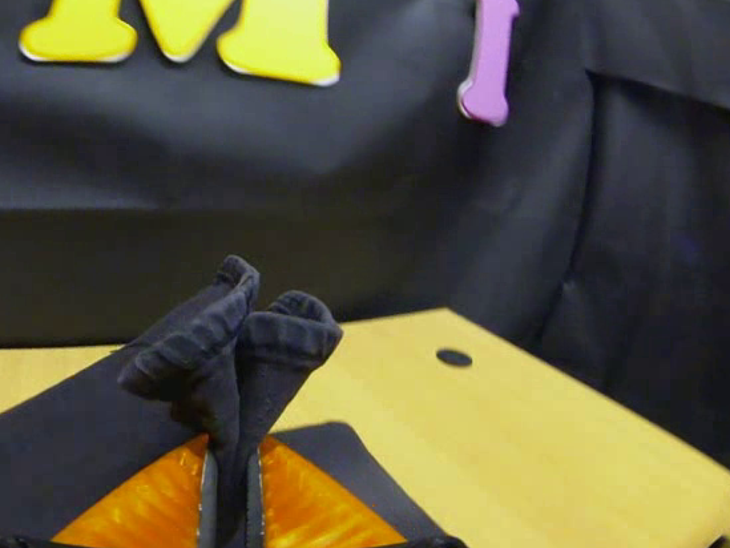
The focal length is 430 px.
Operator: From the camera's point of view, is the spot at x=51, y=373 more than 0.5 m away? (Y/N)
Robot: N
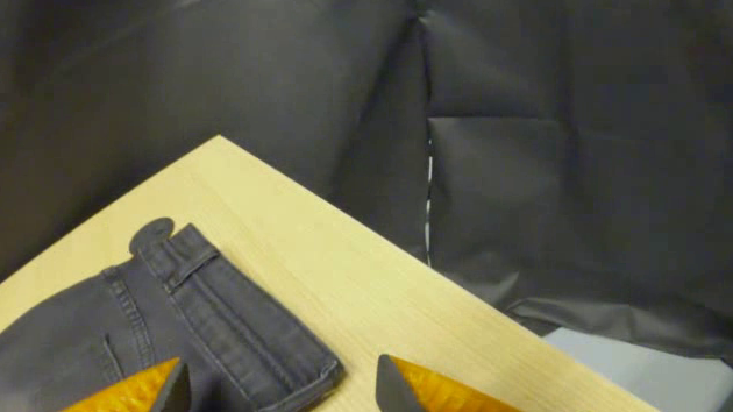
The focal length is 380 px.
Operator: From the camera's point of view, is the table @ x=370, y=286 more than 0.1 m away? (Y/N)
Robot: Y
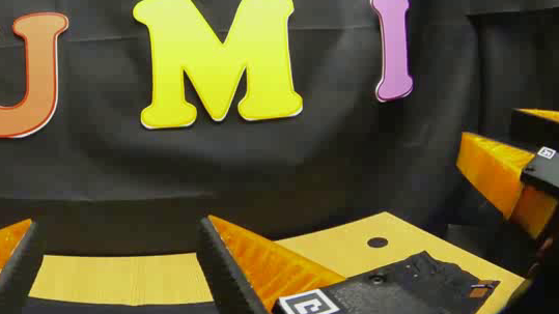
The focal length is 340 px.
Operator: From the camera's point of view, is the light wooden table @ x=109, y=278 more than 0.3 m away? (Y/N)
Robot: Y
